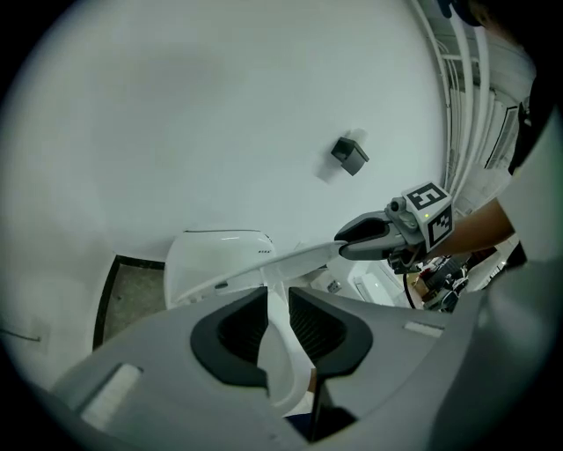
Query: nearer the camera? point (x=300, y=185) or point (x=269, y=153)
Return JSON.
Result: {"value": "point (x=269, y=153)"}
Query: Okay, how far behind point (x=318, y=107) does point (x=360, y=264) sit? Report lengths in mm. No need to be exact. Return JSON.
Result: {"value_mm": 504}
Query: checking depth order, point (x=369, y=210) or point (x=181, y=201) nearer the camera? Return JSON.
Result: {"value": "point (x=181, y=201)"}
